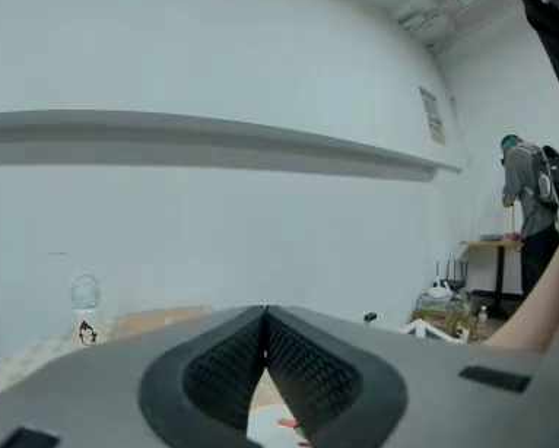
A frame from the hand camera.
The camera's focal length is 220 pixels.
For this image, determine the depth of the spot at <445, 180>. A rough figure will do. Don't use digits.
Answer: one hundred eighty-four centimetres
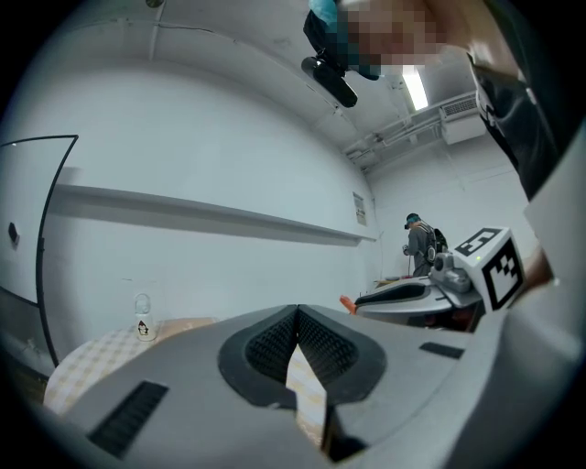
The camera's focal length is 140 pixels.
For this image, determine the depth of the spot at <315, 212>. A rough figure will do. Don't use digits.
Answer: one hundred thirty-one centimetres
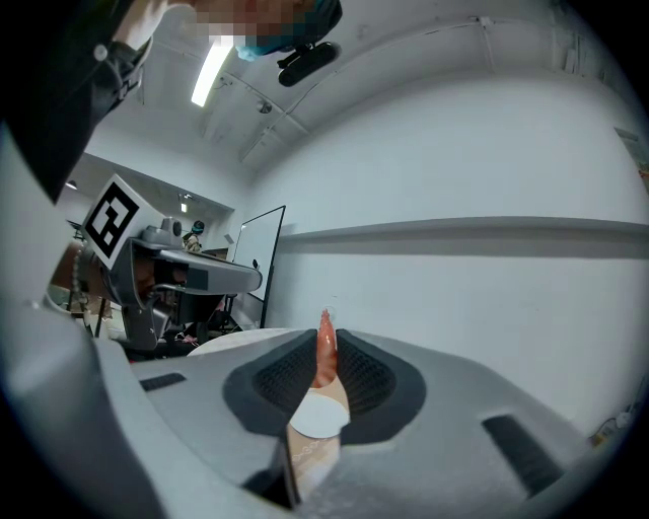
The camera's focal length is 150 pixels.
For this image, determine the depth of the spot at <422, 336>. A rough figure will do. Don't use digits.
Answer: sixty-seven centimetres
